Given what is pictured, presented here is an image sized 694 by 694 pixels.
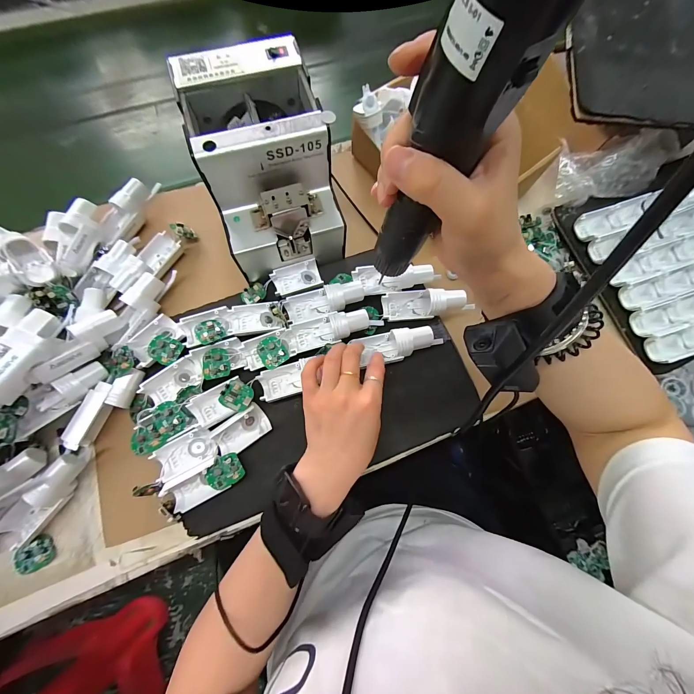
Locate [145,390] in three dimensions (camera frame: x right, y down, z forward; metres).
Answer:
(-0.217, 0.047, 0.323)

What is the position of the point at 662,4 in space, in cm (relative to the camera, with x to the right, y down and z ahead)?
(38.6, -41.9, 36.8)

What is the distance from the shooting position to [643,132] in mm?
382

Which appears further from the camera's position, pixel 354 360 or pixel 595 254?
pixel 595 254

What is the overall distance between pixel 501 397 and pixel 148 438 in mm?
409

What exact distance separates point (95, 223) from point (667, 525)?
0.583 meters

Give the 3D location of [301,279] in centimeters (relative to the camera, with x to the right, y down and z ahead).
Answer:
(-5.5, -8.2, 36.5)

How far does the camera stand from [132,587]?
0.882 m

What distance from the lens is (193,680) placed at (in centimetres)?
25.2

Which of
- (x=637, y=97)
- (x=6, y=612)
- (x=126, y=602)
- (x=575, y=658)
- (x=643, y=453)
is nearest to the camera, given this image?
(x=575, y=658)

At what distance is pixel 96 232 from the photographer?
35.7cm

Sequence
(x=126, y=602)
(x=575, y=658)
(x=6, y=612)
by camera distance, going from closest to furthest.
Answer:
(x=575, y=658) → (x=6, y=612) → (x=126, y=602)

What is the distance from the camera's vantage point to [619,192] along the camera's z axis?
40.2 centimetres

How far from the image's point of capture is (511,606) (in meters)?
0.209

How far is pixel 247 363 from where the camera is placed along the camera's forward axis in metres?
0.343

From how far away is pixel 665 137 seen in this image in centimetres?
39.9

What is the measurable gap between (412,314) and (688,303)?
35.6cm

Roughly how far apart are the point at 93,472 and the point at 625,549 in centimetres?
48.2

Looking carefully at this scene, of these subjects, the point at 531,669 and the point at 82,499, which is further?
the point at 82,499

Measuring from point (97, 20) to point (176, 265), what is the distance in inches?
25.28

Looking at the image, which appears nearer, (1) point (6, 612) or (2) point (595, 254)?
(1) point (6, 612)

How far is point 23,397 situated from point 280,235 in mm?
290

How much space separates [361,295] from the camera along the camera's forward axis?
344 millimetres
